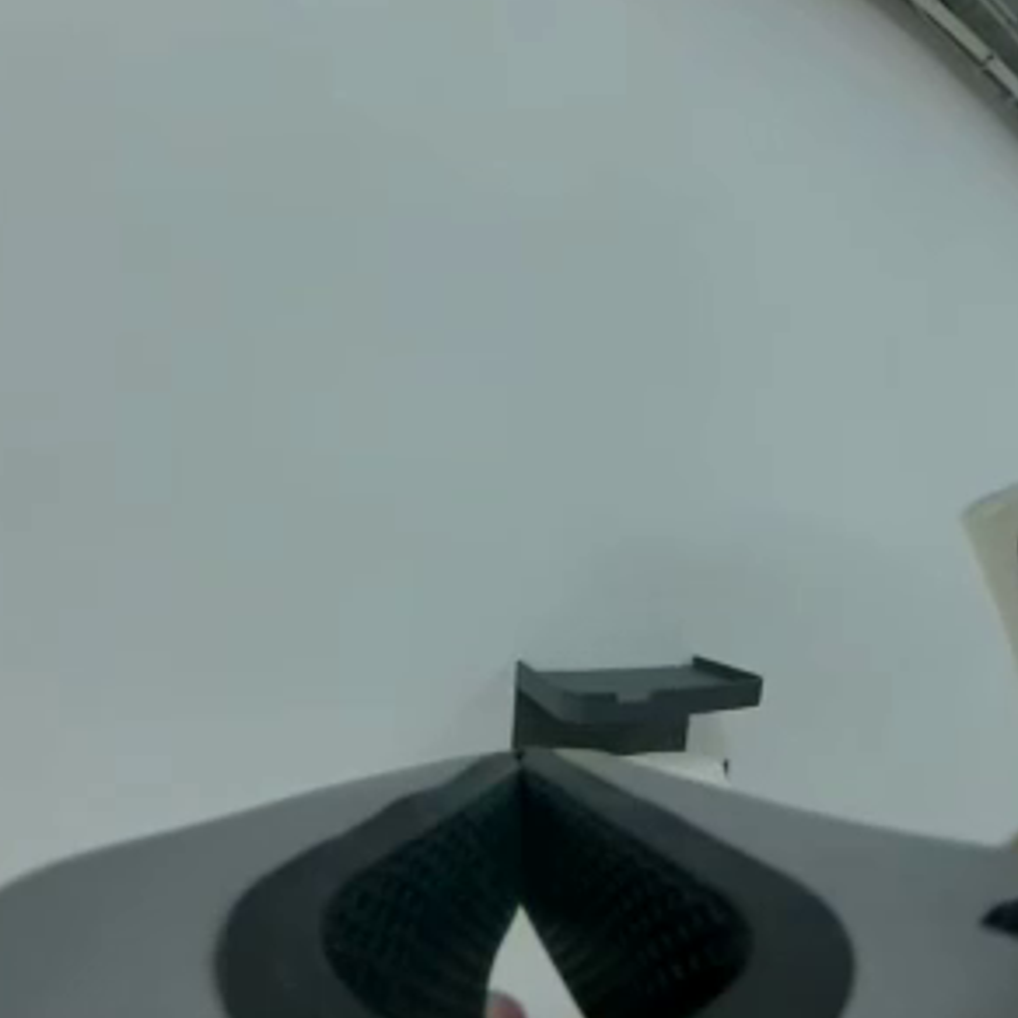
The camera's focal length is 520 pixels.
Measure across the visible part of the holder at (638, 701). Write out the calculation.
Real size ≈ 17.5 cm
Opposite edges: (515, 706), (750, 706)
Size in pixels = 750 − 515 = 235 px
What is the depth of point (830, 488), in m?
0.509
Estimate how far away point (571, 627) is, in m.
0.399
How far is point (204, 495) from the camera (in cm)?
32.0
